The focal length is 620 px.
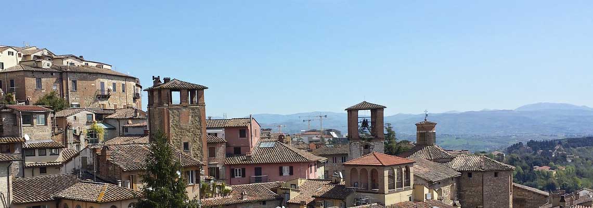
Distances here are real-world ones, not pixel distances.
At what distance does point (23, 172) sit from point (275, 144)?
2000 cm

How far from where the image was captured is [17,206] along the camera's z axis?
28094 millimetres

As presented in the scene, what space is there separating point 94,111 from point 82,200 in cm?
3356

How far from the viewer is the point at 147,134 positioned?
50.2 m

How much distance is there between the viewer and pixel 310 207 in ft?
118

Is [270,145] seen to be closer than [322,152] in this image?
Yes

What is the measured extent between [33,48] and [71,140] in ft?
117

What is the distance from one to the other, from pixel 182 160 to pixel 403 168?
1265cm

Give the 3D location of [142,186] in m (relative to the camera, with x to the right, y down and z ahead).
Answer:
(-7.91, 4.27, 31.81)

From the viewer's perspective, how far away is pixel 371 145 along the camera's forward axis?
46.4 metres

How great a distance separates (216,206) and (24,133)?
1550 centimetres

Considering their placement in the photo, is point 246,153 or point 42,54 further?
point 42,54

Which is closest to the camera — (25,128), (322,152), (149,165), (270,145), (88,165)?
(149,165)

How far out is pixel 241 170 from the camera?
154 feet

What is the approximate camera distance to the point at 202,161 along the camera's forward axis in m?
40.5

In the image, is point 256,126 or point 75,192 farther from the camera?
point 256,126

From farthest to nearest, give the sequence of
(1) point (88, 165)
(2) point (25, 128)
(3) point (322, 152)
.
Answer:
(3) point (322, 152) > (2) point (25, 128) > (1) point (88, 165)

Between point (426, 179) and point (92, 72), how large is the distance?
45.4 m

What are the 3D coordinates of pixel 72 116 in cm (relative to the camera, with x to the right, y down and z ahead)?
(-2020, 115, 5575)

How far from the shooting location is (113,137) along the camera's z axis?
56938mm

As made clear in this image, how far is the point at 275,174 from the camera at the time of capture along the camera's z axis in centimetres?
4747

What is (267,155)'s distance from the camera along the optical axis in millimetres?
48062

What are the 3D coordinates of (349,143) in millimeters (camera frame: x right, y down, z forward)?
(4038, 3014, 46812)
